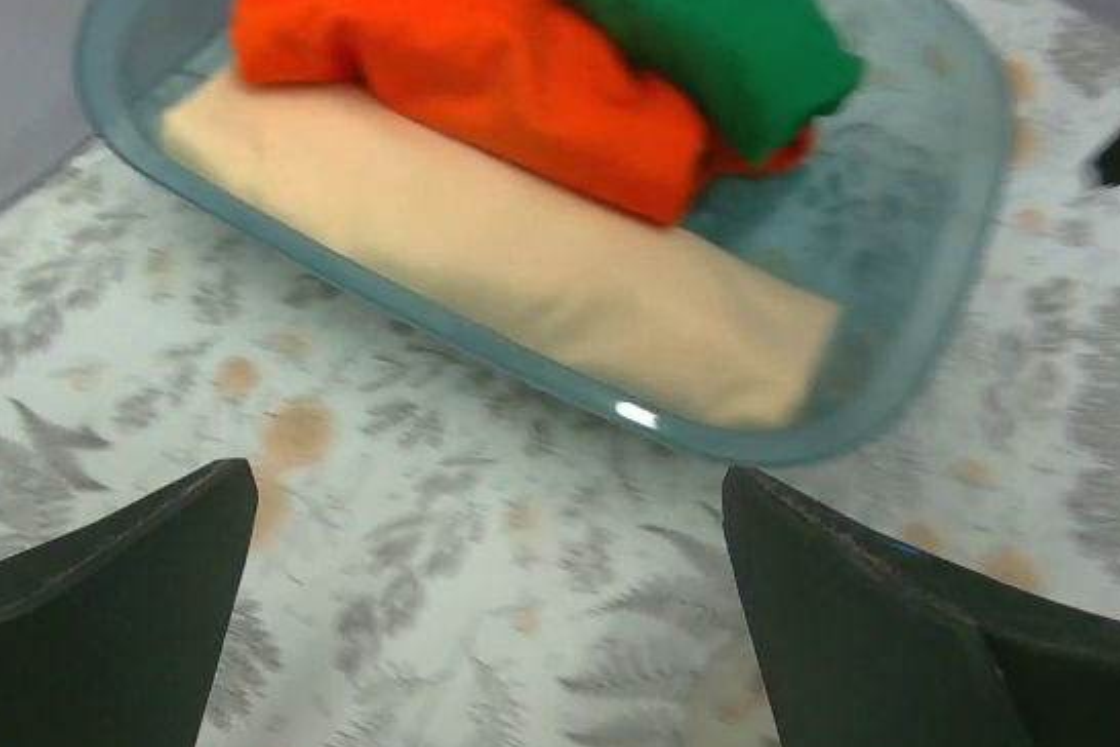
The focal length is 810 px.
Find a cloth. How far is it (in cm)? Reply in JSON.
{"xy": [653, 310], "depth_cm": 30.3}
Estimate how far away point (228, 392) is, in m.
0.351
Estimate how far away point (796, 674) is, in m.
0.113
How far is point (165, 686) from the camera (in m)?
0.112
